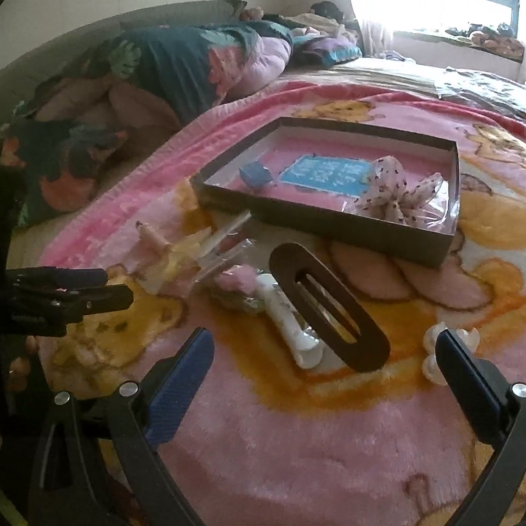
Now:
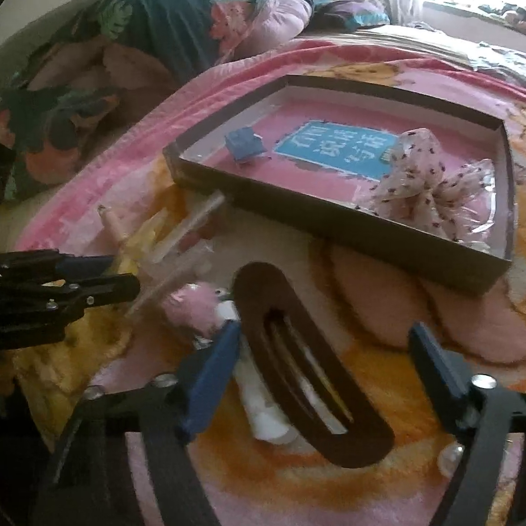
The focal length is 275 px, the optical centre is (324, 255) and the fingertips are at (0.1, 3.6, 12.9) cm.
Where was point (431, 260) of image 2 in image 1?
[400, 243]
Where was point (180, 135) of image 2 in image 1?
[202, 168]
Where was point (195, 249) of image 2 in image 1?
[232, 250]
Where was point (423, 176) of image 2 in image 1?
[390, 189]
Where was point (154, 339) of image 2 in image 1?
[206, 308]
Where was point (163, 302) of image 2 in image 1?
[216, 278]
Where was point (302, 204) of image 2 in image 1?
[305, 214]
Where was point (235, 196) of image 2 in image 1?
[256, 213]
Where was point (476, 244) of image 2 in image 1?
[431, 231]
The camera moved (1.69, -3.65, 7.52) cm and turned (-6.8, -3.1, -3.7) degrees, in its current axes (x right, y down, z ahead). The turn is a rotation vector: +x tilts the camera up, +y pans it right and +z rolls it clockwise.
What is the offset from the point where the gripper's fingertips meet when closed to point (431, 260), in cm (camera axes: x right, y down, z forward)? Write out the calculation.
In image 1: (400, 243)
Lens distortion: small
Corrected for the turn = (400, 243) rotated by (6.8, 3.1, 3.7) degrees = (419, 215)
Shift in y = 215 - 260 = -45 px
Pixels from centre = 215 - 255 = -40 px
Depth = (focal length * move down - pixels from centre * move ahead) / shift = (275 * (-3.65) - (-40) * 7.52) / (-45) = (-1003.75 - (-300.8)) / (-45) = -702.95 / (-45) = 15.6 cm
Right of the camera ≈ 6.4 cm
Down from the camera ≈ 0.3 cm
From the fingertips = (right, down, depth) - fingertips = (6.4, 0.3, 15.6) - (0.1, 3.6, 12.9) = (6.3, -3.3, 2.7) cm
Would the fingertips close on that exact spot? no
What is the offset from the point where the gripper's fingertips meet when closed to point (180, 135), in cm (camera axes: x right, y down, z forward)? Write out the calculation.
In image 1: (202, 168)
Lens distortion: too large to triangulate
Depth ≈ 23.4 cm
Right of the camera ≈ -14.7 cm
Down from the camera ≈ -12.3 cm
From the fingertips = (right, down, depth) - fingertips = (-14.7, -12.3, 23.4) - (0.1, 3.6, 12.9) = (-14.8, -15.9, 10.5) cm
Would the fingertips close on that exact spot? no
